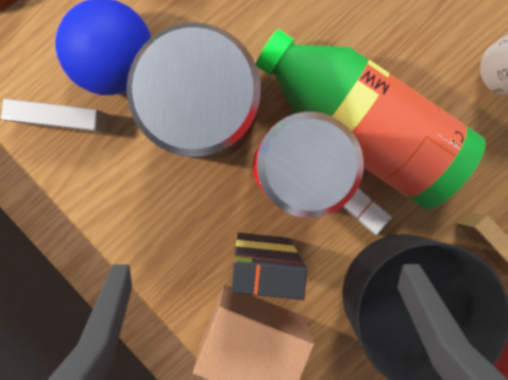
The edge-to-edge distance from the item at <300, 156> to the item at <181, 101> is 0.01 metres.
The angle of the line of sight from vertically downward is 3 degrees.
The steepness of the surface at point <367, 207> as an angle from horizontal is 0 degrees.
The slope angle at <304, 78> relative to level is 36 degrees.
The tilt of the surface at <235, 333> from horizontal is 0 degrees.
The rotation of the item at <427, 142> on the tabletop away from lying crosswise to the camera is 34 degrees.
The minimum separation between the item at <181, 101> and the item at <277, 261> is 0.06 metres.
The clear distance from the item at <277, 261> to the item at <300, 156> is 0.03 metres.
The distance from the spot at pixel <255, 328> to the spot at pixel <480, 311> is 0.17 metres.
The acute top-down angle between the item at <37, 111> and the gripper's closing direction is 6 degrees.
